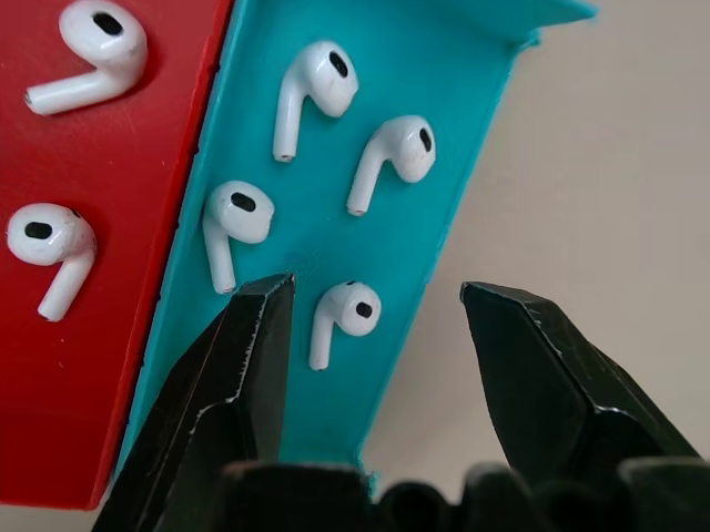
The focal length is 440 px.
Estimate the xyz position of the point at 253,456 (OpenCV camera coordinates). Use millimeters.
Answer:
(-14, 28, 63)

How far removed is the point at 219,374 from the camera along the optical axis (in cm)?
6.5

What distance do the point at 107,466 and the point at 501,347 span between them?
99mm

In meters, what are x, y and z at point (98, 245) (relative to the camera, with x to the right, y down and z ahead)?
(-0.066, -0.005, 0.114)

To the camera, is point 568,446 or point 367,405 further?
point 367,405

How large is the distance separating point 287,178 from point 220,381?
2.81 inches

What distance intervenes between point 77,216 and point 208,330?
0.06 metres

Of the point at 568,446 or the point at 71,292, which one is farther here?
the point at 71,292

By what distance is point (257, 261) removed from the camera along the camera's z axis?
12.7cm

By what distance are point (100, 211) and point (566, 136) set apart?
0.432ft

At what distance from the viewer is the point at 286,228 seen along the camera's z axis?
12.6 centimetres

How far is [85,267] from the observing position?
0.369ft

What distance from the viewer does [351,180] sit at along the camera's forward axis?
4.99 inches

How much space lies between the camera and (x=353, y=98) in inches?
4.72

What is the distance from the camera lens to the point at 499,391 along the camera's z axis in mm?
84

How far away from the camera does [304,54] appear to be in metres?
0.11

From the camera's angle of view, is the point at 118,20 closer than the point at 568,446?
No

